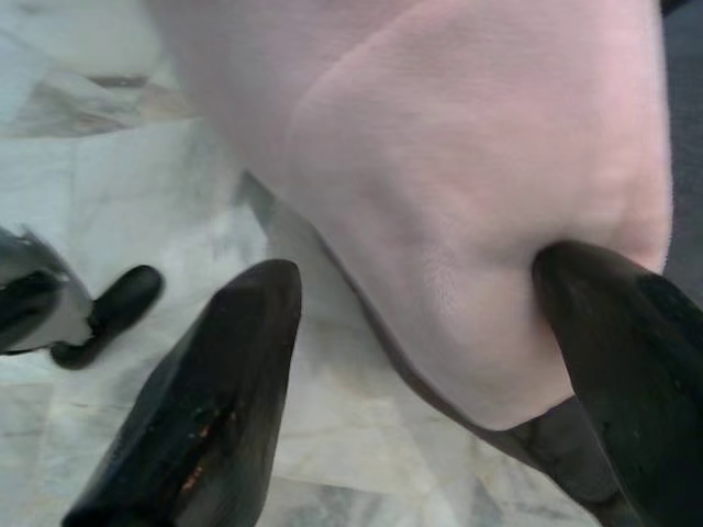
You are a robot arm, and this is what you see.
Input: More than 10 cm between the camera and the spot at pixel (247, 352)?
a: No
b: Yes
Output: a
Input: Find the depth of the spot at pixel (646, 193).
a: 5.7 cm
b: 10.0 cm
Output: b
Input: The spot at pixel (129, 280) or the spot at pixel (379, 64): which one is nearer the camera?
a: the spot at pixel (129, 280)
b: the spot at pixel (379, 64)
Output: b
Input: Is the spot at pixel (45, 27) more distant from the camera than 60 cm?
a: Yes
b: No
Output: a
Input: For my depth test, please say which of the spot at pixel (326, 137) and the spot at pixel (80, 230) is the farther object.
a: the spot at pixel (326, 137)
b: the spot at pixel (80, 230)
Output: b
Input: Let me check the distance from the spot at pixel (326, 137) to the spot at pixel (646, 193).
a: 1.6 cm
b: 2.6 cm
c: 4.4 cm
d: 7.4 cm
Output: d
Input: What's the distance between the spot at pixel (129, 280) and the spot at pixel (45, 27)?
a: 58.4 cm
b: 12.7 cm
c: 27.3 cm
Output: a
